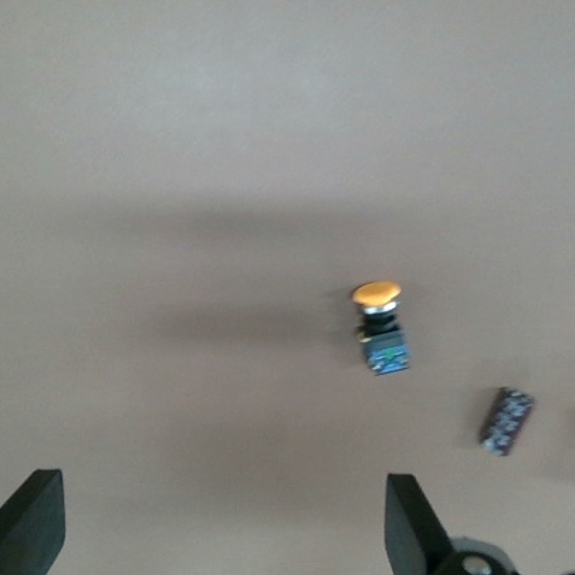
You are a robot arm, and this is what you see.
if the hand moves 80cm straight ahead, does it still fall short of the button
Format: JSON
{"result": false}
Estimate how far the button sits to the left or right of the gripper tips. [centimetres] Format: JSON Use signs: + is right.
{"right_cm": 11.7}
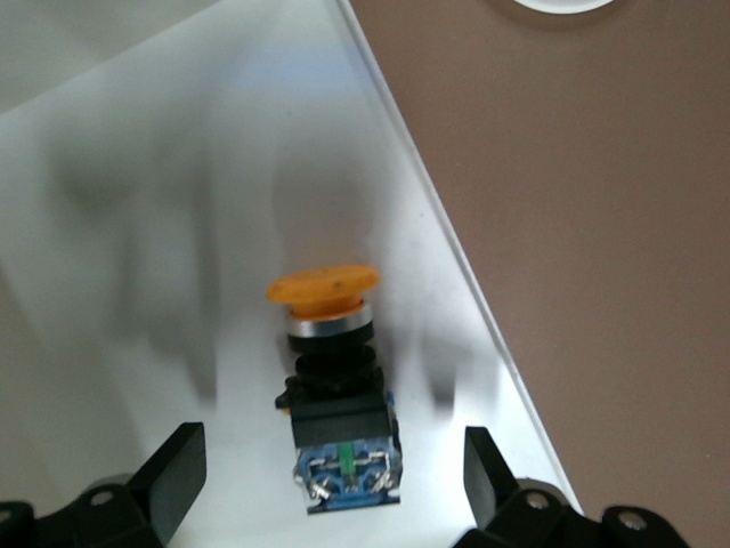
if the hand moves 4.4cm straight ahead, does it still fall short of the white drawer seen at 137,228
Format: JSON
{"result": false}
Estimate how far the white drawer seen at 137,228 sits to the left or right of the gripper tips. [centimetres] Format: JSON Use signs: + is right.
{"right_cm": -8.1}
